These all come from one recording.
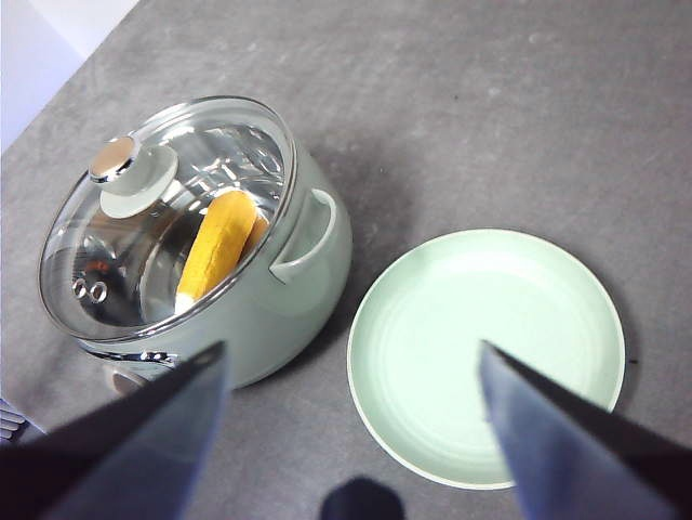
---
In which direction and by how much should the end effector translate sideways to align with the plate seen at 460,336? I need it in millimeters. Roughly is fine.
86 millimeters to the right
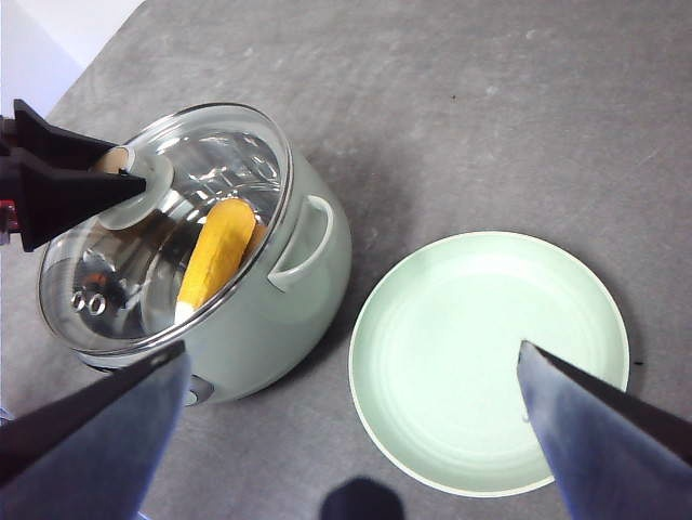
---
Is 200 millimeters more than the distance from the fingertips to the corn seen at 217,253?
no
